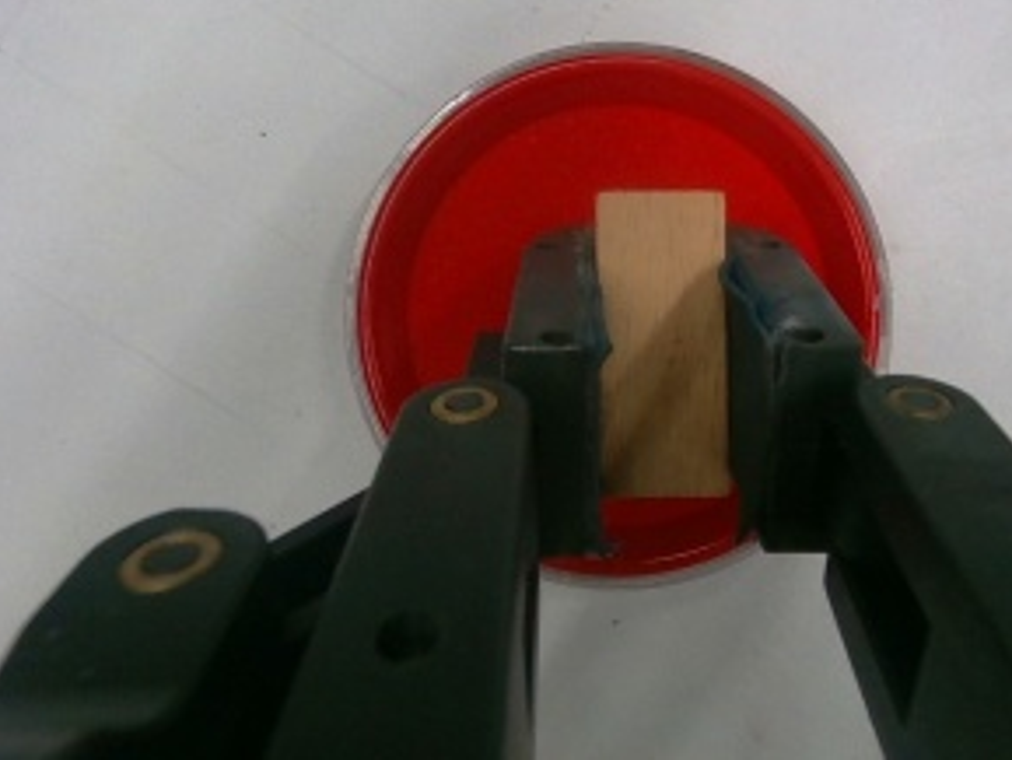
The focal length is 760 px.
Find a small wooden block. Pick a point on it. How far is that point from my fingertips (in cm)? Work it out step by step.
Where the fingertips would meet: pixel (646, 307), depth: about 10.8 cm
Small wooden block: pixel (660, 225), depth: about 9.6 cm
Forward = object depth - fingertip depth = 9.6 - 10.8 = -1.2 cm
Right of the fingertips: about 0.1 cm
Down from the fingertips: about -1.0 cm
Straight-line distance = sqrt(forward^2 + right^2 + down^2) = sqrt((-1.2)^2 + 0.1^2 + (-1.0)^2) = 1.6 cm
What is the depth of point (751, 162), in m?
0.113
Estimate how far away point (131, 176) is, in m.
0.127
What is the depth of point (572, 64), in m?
0.111
